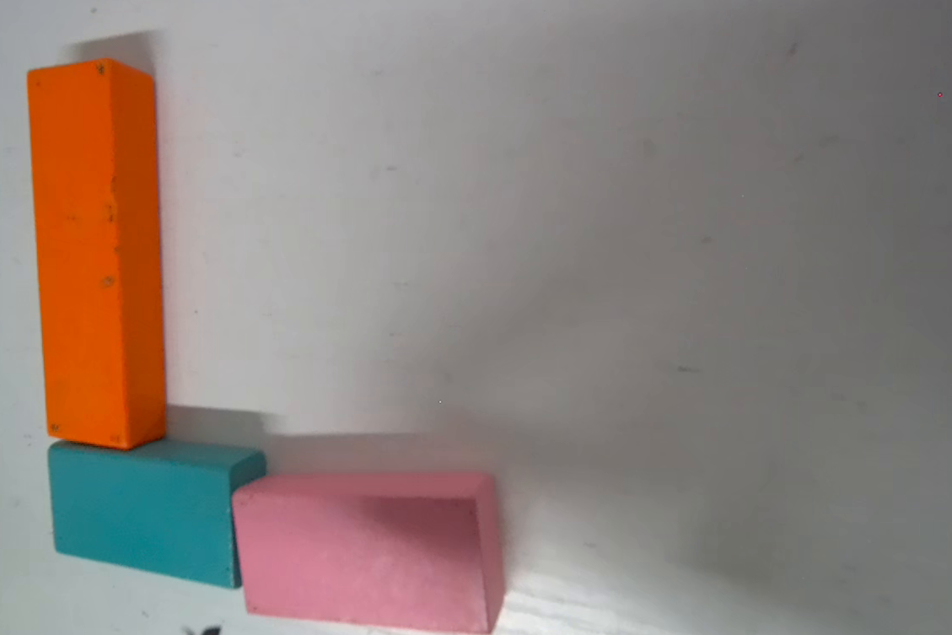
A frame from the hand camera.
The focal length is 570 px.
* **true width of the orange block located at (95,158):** 31 millimeters
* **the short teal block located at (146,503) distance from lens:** 139 millimeters
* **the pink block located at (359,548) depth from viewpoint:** 121 millimeters
